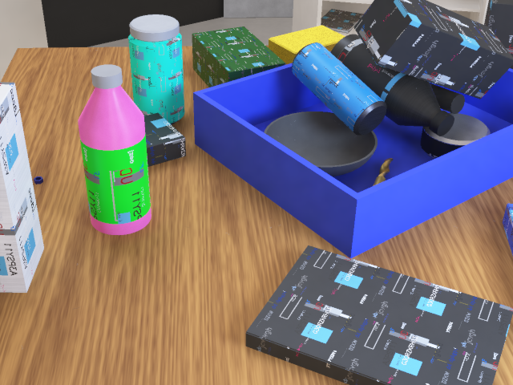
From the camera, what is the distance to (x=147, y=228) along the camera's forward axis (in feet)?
2.665

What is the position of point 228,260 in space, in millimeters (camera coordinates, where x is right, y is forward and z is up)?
(-29, 769, -71)

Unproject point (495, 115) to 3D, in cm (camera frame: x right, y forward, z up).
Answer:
(34.2, 104.8, 11.1)

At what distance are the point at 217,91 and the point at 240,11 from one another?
2.877 meters

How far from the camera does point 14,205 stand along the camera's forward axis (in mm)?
676

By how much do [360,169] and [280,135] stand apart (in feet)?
0.371

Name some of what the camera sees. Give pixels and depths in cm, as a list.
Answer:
- can [339,88]: 90.7 cm
- bottle [394,88]: 93.0 cm

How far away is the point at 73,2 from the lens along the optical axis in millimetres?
3238

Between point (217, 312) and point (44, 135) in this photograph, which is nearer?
point (217, 312)

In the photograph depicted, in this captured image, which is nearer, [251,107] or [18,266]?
[18,266]

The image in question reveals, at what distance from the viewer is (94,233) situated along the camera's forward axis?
0.804 meters

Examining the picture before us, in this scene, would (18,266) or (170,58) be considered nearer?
(18,266)

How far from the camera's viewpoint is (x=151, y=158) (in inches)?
36.11

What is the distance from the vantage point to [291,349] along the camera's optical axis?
64.1cm

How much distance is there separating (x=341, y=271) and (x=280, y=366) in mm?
128

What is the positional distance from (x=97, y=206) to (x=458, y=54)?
0.479m

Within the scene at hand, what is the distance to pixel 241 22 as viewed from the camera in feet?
12.061

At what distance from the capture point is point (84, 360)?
64.8cm
